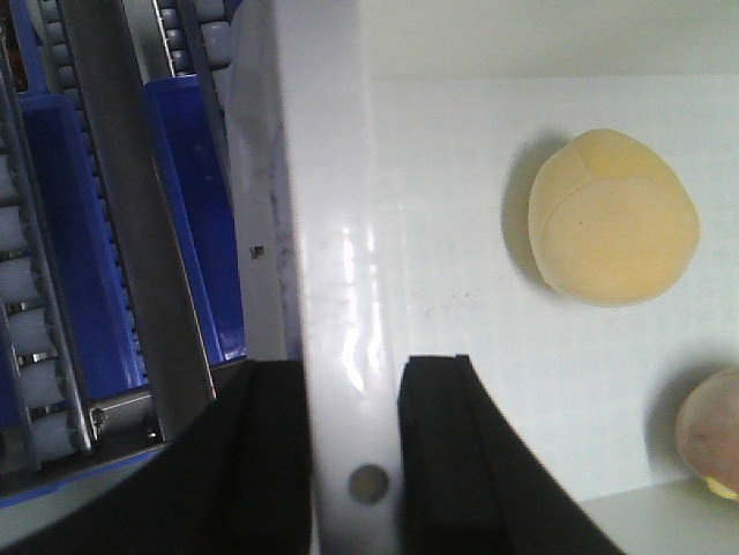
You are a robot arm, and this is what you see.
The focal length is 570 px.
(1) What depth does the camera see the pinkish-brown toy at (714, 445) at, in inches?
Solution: 12.2 inches.
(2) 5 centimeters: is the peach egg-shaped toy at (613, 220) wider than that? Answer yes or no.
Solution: Yes.
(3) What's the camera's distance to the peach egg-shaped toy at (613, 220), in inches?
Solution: 11.6 inches.
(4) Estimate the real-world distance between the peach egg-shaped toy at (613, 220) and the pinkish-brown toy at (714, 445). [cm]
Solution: 13.6 centimeters.
